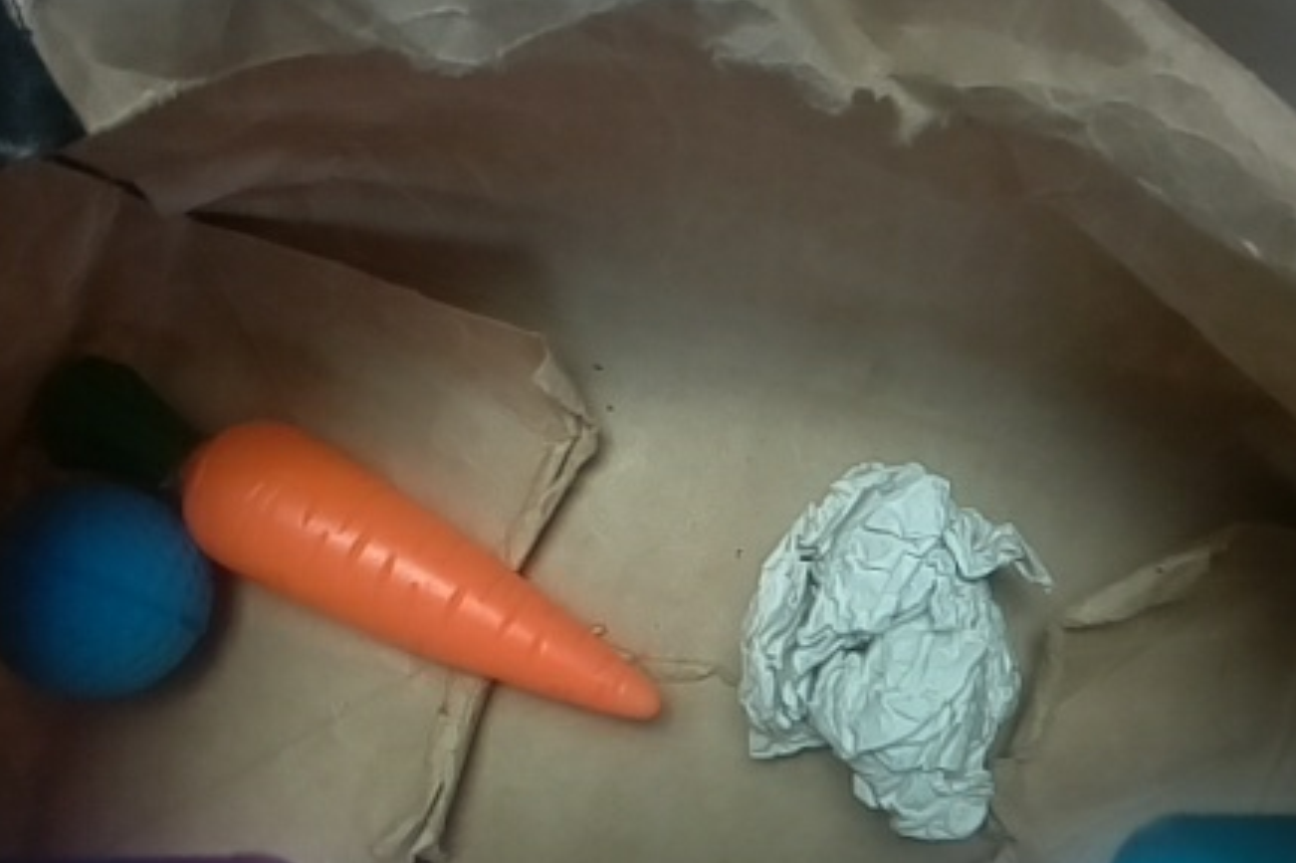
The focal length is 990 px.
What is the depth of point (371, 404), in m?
0.19
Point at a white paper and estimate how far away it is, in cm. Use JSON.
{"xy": [891, 637], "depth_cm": 16.1}
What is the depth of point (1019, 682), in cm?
17.5
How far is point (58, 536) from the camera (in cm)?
16.5
